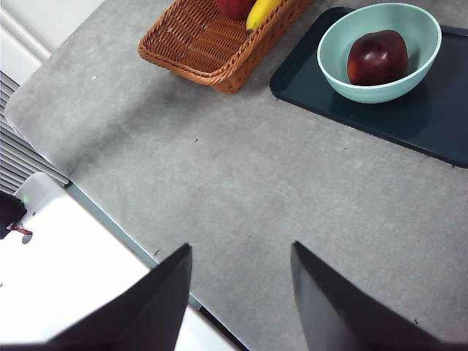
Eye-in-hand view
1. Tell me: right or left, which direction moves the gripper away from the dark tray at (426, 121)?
left
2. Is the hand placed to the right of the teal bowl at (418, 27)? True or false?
False
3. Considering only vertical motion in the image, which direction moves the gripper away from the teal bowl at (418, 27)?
down
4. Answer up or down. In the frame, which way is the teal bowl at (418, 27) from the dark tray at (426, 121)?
up
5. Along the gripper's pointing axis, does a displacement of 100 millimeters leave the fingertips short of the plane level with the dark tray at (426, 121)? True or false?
True
